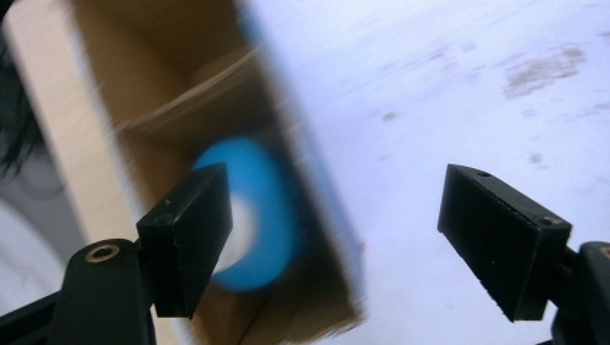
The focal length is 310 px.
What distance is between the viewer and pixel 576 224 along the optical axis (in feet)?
0.956

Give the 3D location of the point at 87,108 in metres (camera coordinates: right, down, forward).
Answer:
(-0.273, -0.080, 0.387)

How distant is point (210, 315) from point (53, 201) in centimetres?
130.7

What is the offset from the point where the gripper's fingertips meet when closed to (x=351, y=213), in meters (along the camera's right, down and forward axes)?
(0.038, 0.034, 0.206)

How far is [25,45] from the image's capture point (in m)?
0.405

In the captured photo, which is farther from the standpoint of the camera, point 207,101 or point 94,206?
point 94,206

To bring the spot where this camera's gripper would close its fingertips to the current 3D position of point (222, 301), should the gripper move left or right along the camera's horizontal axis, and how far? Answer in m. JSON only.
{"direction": "left", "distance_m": 0.064}

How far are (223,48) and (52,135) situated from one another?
0.267m

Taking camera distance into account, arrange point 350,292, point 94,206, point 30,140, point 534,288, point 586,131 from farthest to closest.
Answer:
point 30,140
point 94,206
point 586,131
point 350,292
point 534,288

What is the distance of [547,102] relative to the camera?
0.968 ft

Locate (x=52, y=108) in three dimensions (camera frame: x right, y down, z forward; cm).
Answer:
(-32.5, -8.3, 39.8)

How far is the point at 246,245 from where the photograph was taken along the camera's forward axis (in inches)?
6.75

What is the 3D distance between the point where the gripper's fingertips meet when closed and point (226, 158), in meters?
0.089

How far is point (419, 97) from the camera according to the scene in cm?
31.1

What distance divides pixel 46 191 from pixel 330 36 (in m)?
1.318

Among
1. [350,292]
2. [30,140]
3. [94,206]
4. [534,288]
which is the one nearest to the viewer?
[534,288]

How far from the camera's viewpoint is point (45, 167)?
1.159 m

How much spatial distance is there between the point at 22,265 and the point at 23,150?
424 millimetres

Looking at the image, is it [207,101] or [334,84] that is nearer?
[207,101]

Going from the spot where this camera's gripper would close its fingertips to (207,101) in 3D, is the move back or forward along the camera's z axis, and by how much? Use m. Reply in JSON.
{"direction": "forward", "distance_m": 0.066}

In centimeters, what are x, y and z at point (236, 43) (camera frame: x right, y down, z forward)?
(-7.1, -13.4, 32.4)

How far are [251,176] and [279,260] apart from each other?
5.1cm

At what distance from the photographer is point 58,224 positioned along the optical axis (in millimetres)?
1153

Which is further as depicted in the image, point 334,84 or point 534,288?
point 334,84

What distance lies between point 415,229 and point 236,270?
7.92 inches

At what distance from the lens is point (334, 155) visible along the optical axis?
322 mm

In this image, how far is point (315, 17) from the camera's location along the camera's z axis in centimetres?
32.7
